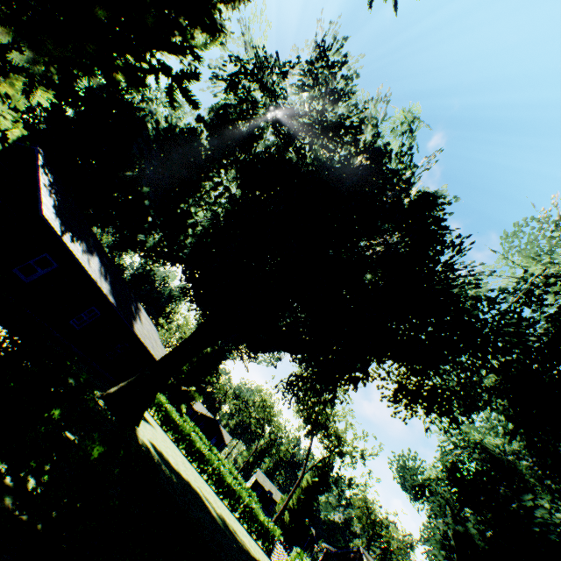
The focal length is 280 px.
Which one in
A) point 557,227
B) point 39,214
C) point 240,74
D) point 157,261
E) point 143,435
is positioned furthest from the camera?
point 157,261

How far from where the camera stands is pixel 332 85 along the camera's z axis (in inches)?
744

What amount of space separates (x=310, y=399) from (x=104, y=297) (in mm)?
32998

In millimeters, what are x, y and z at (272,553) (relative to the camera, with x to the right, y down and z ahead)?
(-740, 24275, 24938)

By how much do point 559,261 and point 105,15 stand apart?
80.0 ft

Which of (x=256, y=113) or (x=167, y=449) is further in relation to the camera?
(x=167, y=449)

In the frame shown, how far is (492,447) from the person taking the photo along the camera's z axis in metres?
23.4

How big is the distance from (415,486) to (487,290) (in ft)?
69.1

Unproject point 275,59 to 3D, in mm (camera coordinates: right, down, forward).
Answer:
(-260, -11947, 15141)

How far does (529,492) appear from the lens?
19.5m

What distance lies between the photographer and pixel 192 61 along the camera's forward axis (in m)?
13.0

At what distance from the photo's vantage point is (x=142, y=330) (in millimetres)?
23844

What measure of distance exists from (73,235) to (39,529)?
14.6 metres

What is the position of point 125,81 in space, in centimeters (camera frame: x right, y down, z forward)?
(-249, -319, 451)

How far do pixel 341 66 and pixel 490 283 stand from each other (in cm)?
1800

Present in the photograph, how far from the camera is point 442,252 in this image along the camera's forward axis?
17.2 meters

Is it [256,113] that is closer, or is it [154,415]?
[256,113]

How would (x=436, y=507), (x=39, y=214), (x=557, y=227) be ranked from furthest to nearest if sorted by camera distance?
(x=436, y=507), (x=557, y=227), (x=39, y=214)

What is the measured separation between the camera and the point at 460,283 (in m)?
17.1

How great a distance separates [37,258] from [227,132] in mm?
12395

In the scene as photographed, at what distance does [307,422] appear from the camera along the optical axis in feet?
139

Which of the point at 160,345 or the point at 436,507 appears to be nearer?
the point at 436,507

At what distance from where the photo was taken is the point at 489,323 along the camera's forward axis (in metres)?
15.9
